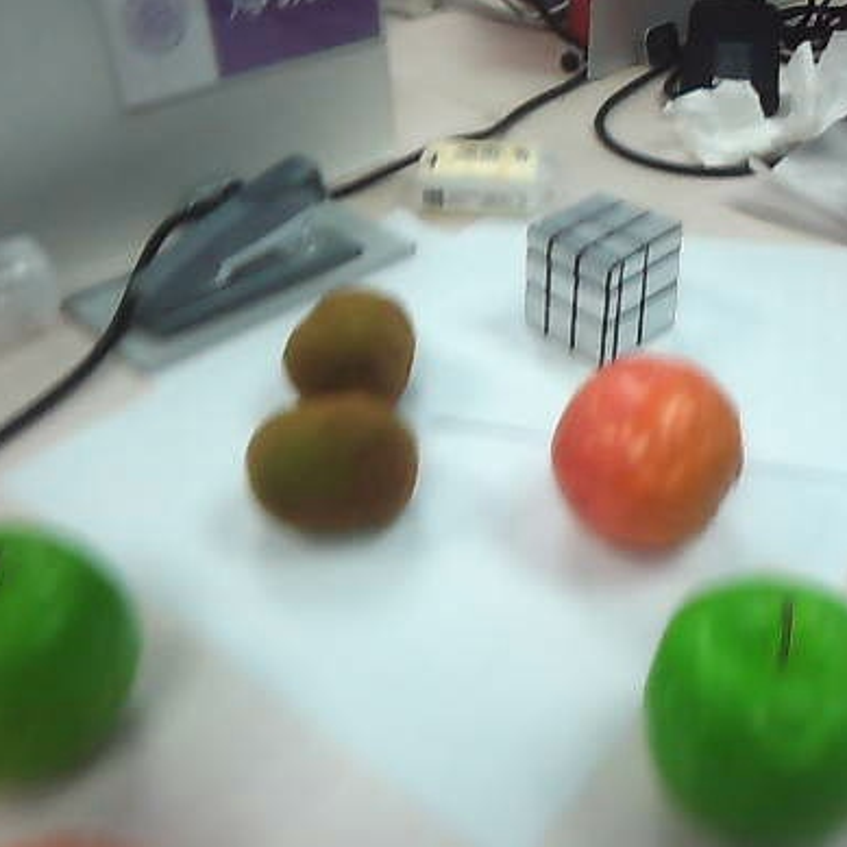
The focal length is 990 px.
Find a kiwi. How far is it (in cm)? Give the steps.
Position in the image: (332, 464)
Edge pixels: (250, 475), (416, 453)
Span in pixels = sqrt((416 - 250)^2 + (475 - 453)^2) = 167 px
Real span: about 6.7 cm
Depth = focal length * real span / span in pixels = 990 * 6.7 / 167 = 39.7 cm
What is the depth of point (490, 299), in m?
0.562
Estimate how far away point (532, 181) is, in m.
0.620
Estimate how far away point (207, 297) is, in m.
0.534
